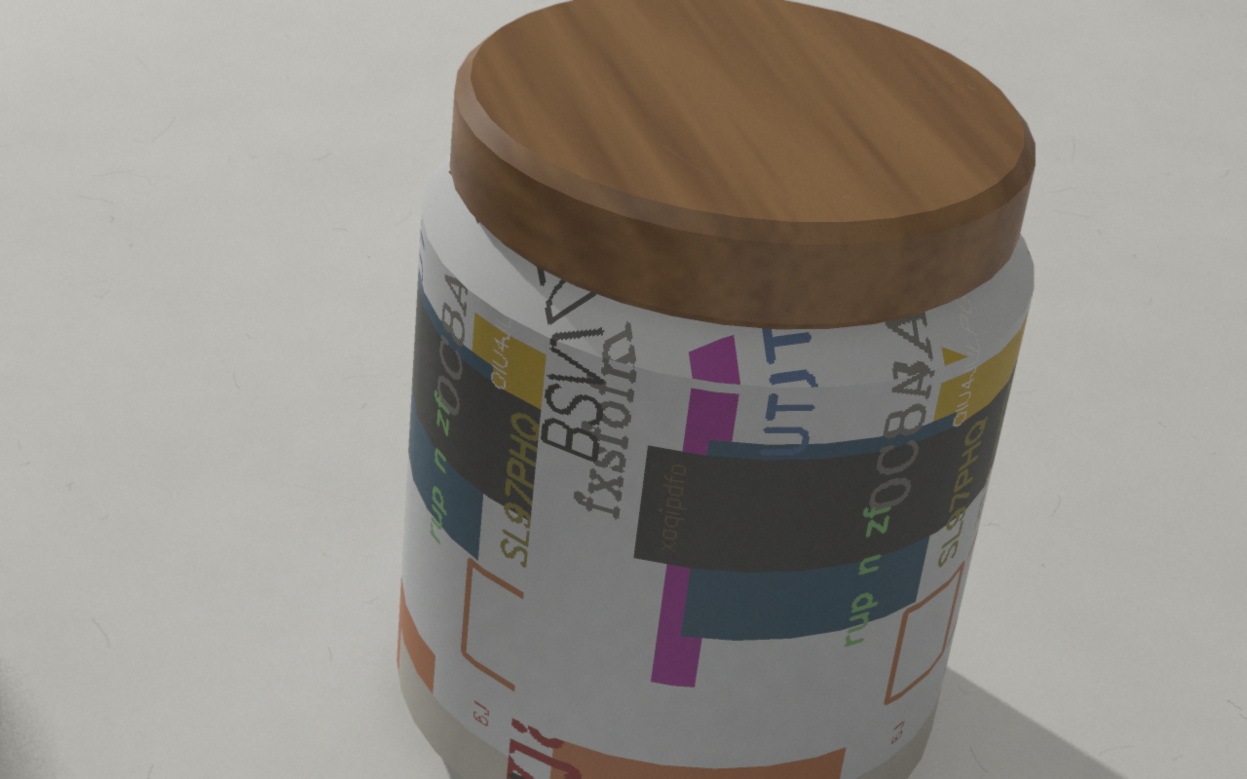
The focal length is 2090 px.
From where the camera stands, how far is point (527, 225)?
261 millimetres

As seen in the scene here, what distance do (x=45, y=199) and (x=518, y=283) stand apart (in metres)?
0.23

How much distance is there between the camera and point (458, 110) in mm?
273

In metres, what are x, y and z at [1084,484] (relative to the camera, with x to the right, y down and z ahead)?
(0.089, 0.018, 0.402)

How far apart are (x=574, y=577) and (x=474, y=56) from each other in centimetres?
7.1

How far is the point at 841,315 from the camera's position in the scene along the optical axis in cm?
25.6

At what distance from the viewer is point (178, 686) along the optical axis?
326 millimetres

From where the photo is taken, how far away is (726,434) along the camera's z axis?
0.851 feet

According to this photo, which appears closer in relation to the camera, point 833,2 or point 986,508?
point 986,508

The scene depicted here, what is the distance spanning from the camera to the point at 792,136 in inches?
10.67

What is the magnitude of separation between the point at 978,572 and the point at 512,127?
0.15 meters

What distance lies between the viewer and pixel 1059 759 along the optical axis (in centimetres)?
33.2

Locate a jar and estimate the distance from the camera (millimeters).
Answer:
[704,391], 256 millimeters

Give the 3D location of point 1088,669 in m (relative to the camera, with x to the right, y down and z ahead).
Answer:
(0.078, 0.047, 0.353)

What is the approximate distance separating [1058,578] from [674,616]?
0.402 feet

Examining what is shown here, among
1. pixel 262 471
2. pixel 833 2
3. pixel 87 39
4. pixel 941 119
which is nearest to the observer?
pixel 941 119

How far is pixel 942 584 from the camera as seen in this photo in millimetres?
293

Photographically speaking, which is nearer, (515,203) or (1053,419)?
(515,203)
